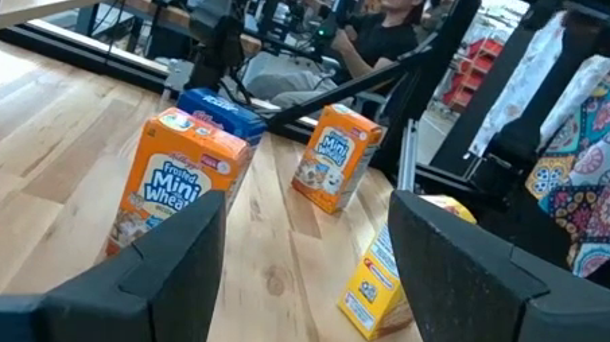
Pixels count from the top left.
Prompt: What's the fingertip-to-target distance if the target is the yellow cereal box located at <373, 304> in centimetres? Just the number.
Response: 30.0

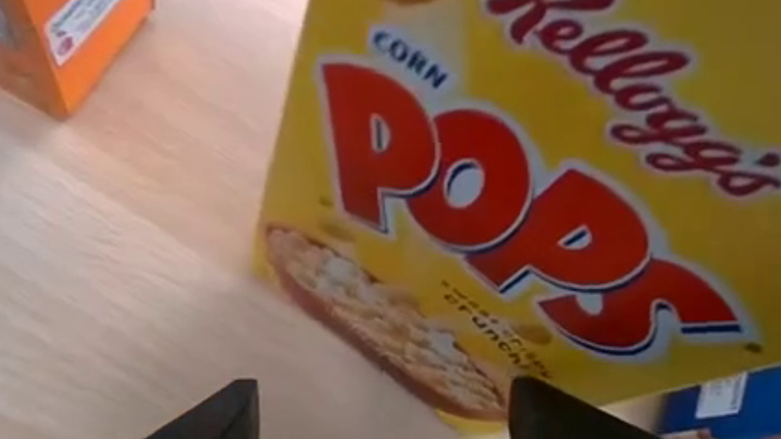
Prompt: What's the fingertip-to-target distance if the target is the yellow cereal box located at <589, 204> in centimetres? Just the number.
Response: 5.2

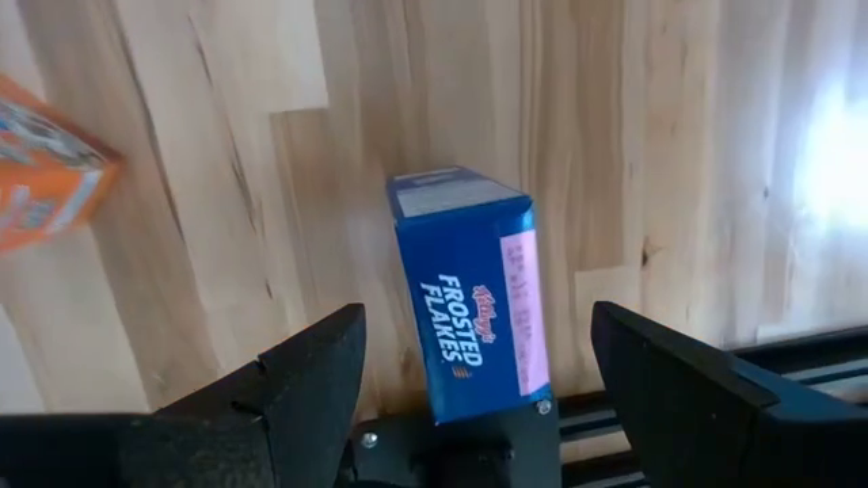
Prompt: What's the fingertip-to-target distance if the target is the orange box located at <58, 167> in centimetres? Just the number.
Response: 18.8

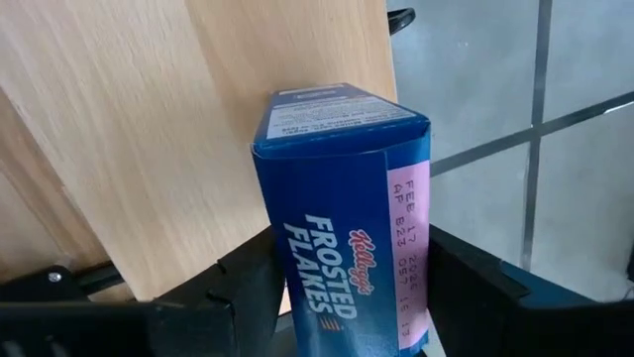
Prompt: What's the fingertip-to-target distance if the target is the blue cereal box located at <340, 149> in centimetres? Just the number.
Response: 4.6

